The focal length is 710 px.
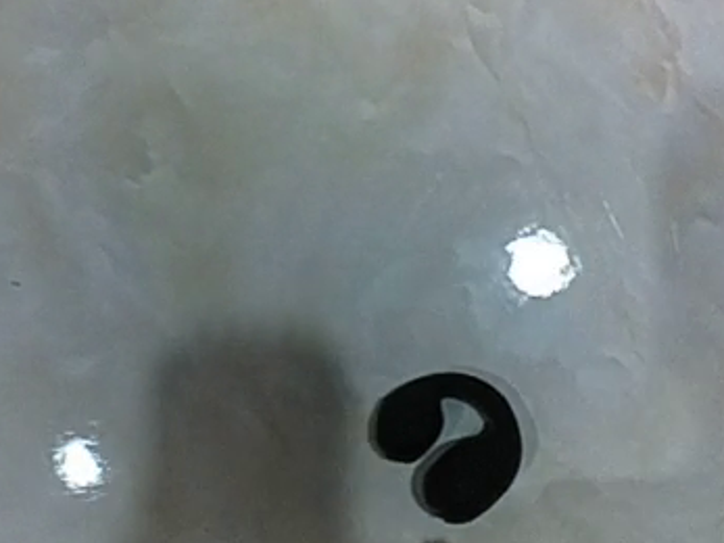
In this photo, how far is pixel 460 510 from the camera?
12.5cm

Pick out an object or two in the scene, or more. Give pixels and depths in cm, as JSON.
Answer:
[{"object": "loose black earbud", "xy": [449, 450], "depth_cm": 12.6}]

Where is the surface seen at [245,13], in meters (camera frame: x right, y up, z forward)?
(-0.024, 0.052, 0.137)

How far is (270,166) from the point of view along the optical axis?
0.134 metres

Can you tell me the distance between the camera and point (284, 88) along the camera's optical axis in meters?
0.135

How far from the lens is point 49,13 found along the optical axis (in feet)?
0.460

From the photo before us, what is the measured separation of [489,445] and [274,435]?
0.039 m

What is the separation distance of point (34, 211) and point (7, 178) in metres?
0.011

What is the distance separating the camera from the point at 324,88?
13.5cm

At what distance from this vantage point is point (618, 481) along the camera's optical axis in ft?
0.406

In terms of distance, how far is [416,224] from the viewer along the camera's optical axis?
13.1 centimetres

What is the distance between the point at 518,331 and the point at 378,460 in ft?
0.113

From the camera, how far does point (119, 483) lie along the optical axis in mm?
129

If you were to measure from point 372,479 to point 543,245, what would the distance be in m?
0.053

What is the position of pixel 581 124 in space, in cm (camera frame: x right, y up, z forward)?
(4.2, 2.8, 13.1)
